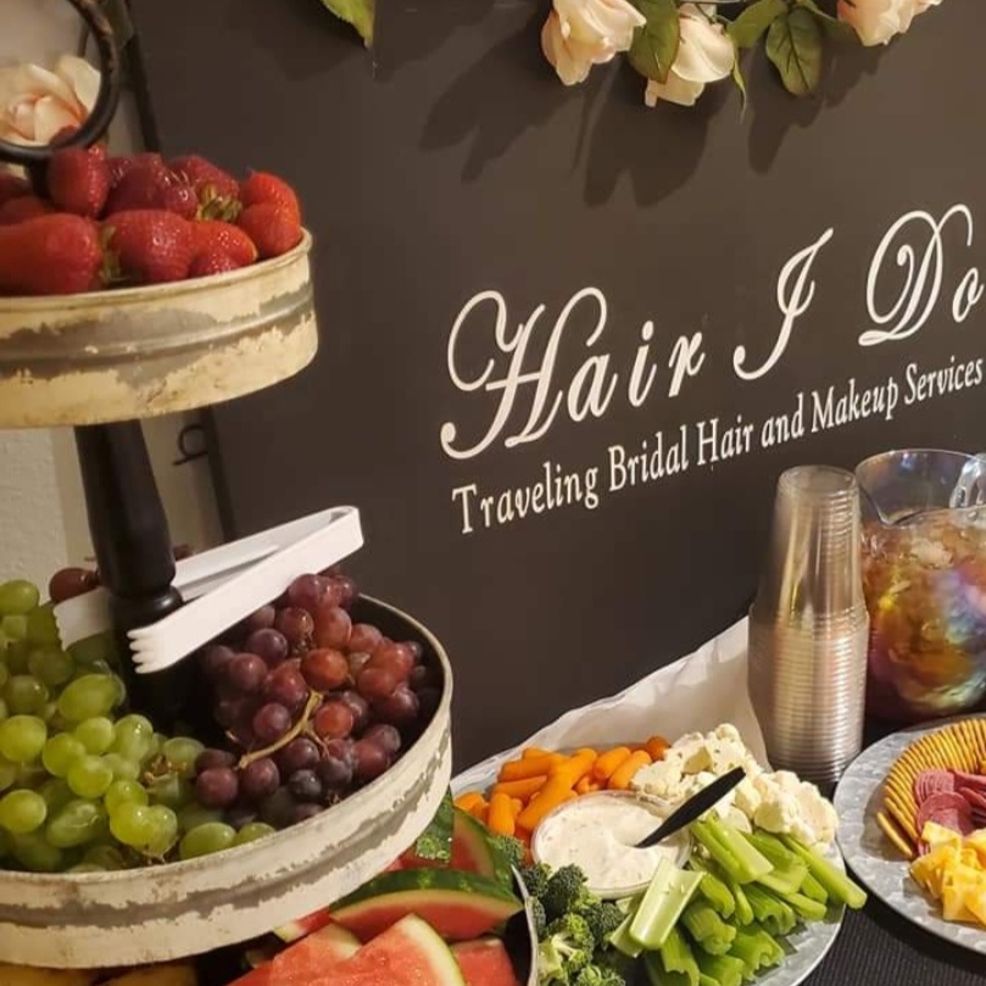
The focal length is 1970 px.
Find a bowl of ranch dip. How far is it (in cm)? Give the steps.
Position in the image: (608, 841)
Edges: (533, 834), (690, 848)
Span in pixels = √((690 − 533)² + (848 − 834)²) = 158 px
Actual span ≈ 11.8 cm
Depth = focal length × actual span / span in pixels = 1970 × 11.8 / 158 = 147.1 cm
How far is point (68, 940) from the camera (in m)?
1.033
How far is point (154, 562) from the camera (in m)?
1.097
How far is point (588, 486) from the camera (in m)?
1.571
